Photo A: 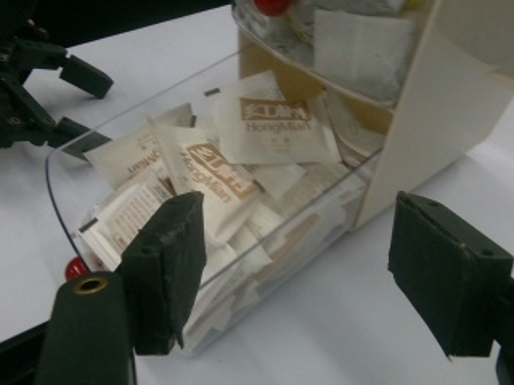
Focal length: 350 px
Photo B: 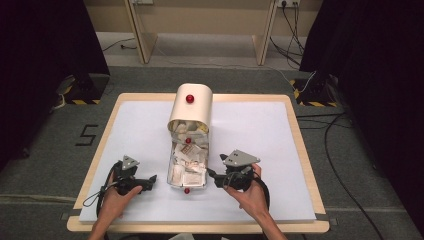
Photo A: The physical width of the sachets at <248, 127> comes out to 7cm.
